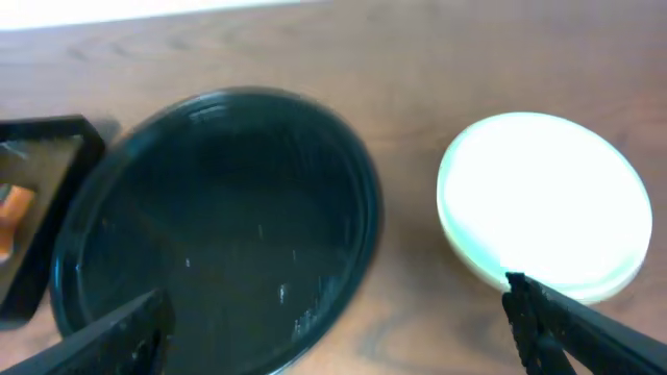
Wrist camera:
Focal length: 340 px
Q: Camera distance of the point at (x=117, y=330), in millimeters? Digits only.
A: 72
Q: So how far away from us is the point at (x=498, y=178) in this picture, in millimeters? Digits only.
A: 361
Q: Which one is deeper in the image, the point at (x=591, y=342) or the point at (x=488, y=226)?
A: point at (x=488, y=226)
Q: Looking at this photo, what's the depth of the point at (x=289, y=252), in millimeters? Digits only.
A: 349
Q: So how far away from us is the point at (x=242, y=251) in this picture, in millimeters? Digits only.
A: 356
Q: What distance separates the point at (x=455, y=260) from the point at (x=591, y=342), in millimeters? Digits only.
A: 274
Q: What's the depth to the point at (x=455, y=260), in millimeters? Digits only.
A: 326
